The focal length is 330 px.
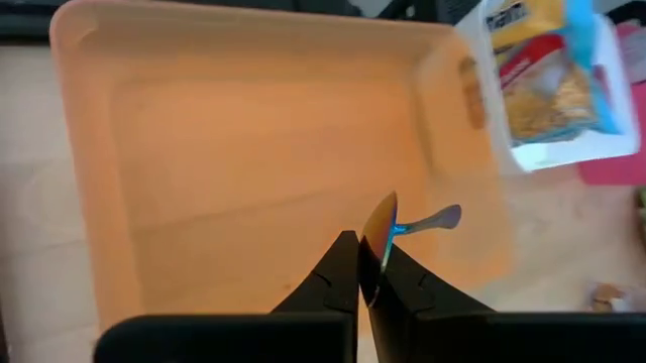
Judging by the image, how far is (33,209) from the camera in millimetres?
176

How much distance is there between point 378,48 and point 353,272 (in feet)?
0.735

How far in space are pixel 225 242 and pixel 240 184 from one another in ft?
0.132

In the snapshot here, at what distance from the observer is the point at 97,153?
0.182m

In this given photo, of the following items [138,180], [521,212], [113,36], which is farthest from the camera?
[521,212]

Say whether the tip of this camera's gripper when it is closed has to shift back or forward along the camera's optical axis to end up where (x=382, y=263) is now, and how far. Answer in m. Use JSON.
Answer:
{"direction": "back", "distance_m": 0.030}

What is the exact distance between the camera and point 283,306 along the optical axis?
61mm

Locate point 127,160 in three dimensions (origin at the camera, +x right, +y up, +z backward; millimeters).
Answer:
(-118, 15, -194)

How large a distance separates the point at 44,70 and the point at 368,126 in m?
0.218

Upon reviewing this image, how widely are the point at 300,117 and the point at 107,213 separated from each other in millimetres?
140

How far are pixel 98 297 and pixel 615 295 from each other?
48.0cm

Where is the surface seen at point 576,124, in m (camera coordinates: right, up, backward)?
(0.157, 0.038, -0.202)

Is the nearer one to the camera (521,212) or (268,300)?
(268,300)

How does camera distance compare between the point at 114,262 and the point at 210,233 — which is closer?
the point at 114,262

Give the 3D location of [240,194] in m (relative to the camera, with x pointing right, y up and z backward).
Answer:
(-0.058, -0.006, -0.223)

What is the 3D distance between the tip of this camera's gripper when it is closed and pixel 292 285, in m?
0.135

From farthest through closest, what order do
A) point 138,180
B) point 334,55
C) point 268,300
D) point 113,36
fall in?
point 334,55, point 268,300, point 138,180, point 113,36

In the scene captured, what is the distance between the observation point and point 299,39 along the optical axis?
0.210 metres

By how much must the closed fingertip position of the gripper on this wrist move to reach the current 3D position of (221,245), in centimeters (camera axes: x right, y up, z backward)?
(-7.8, -2.0, -10.3)

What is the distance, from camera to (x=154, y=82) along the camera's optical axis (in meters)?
0.201

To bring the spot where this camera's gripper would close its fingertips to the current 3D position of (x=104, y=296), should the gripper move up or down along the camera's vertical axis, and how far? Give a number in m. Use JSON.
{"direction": "down", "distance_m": 0.039}

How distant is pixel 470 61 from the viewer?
24.6 centimetres

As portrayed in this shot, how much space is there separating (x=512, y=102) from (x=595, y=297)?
29.8 cm

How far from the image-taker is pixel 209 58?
0.205 metres

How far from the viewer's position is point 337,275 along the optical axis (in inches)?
2.86

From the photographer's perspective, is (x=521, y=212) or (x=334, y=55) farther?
(x=521, y=212)

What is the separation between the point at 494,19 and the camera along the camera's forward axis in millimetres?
231
